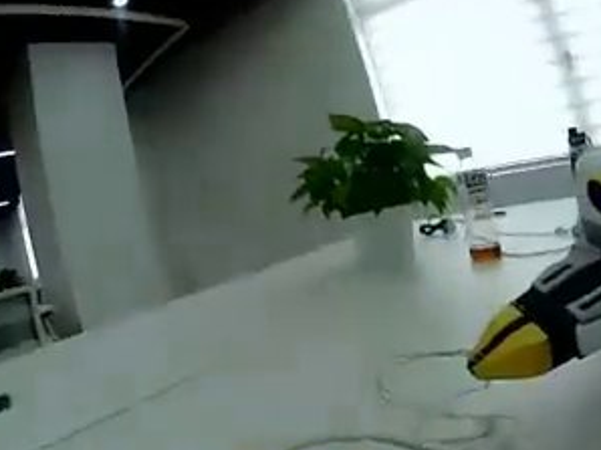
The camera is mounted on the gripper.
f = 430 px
measured depth of the spot at pixel column 265, row 85 (metres) = 2.72
the spot at pixel column 89, row 178 distance to camera (metres) = 2.44
the spot at pixel column 454, row 239 camera depth (metres) = 1.08
depth to the spot at pixel column 301, row 109 (metres) = 2.59
the spot at pixel column 117, row 275 depth (from camera) (metres) = 2.49
nearest pick (the spot at pixel column 533, row 1, the spot at pixel column 291, row 31) = spot at pixel column 533, row 1
direct distance the spot at pixel column 89, row 178–the spot at pixel column 533, row 1 (metres) = 2.77
Distance (the spot at pixel column 454, row 239, the spot at pixel column 291, row 31) (metres) = 1.99
